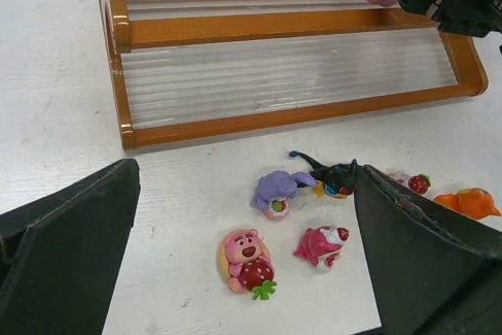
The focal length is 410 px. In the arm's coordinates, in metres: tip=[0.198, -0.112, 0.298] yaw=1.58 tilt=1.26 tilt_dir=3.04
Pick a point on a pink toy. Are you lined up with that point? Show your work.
Pink toy: at (321, 243)
Where the gripper would land, going straight down: (165, 236)
Gap right in the image ≈ 0.147 m
Gap up in the image ≈ -0.005 m
Image right, in the arm's axes = (cos(yaw), sin(yaw)) = (cos(1.58), sin(1.58)) = (-0.009, 1.000)
Image up, in the arm's axes = (-sin(yaw), cos(yaw)) = (-1.000, -0.009)
Move = gap right × image right + gap up × image up = 0.147 × (-0.009, 1.000) + (-0.005) × (-1.000, -0.009) = (0.004, 0.147) m
Target = tip + move = (0.198, -0.112) + (0.004, 0.147) = (0.202, 0.035) m
Length of the move = √(0.004² + 0.147²) = 0.147 m
Lined up (within 0.02 m)? 0.147 ≥ 0.02, so no
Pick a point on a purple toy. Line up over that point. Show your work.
Purple toy: at (278, 187)
Where the gripper would land, going straight down: (165, 236)
Gap right in the image ≈ 0.099 m
Gap up in the image ≈ 0.046 m
Image right, in the arm's axes = (cos(yaw), sin(yaw)) = (cos(1.58), sin(1.58)) = (-0.009, 1.000)
Image up, in the arm's axes = (-sin(yaw), cos(yaw)) = (-1.000, -0.009)
Move = gap right × image right + gap up × image up = 0.099 × (-0.009, 1.000) + 0.046 × (-1.000, -0.009) = (-0.047, 0.099) m
Target = tip + move = (0.198, -0.112) + (-0.047, 0.099) = (0.151, -0.013) m
Length of the move = √((-0.047)² + 0.099²) = 0.110 m
Lined up before the move (within 0.02 m)? 0.110 ≥ 0.02, so no
